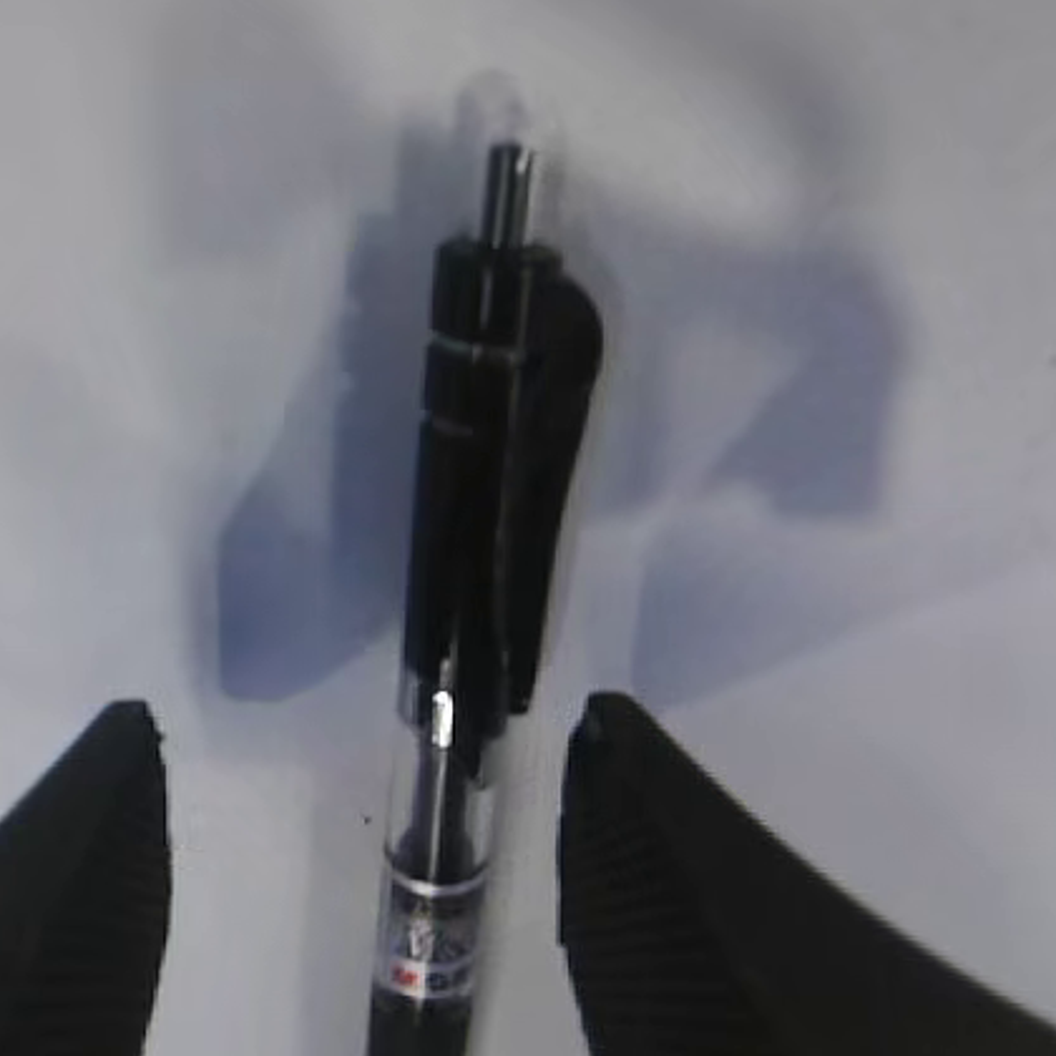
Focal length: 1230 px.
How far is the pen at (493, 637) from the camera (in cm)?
13.1
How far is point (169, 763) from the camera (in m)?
0.139
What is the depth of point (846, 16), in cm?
10.7
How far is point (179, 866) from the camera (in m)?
0.145
